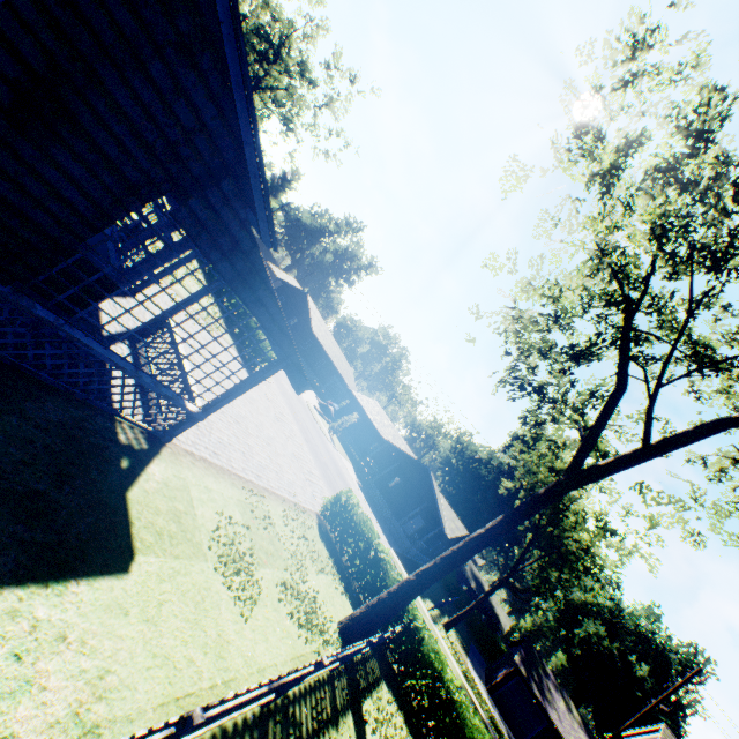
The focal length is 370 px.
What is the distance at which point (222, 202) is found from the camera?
204 inches

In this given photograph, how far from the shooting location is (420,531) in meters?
39.8

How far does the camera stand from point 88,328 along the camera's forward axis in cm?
847

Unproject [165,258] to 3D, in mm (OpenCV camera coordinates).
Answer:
(-3484, -1905, 6316)

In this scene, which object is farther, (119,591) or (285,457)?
(285,457)

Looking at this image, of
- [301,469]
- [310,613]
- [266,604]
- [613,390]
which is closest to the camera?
[266,604]

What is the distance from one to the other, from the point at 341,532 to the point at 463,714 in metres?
7.16

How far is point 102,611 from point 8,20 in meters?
6.63

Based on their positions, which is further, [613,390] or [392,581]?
[392,581]

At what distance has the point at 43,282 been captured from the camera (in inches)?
223

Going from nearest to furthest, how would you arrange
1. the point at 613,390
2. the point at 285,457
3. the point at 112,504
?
the point at 112,504, the point at 613,390, the point at 285,457

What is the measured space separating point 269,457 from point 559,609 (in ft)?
236

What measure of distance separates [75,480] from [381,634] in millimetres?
9055

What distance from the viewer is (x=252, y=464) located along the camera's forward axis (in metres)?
12.9

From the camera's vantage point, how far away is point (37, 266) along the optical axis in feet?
16.5

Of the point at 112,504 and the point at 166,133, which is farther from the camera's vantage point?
the point at 112,504

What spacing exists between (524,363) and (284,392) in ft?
57.8

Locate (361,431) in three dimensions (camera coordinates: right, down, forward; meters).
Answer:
(-0.97, 7.95, 47.53)

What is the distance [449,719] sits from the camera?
1217 cm

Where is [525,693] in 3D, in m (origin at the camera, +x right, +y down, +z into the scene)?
(13.34, 27.61, 31.50)

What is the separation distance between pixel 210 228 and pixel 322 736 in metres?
9.76

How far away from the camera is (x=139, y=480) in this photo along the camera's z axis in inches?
274

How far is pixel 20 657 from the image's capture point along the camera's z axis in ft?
12.2
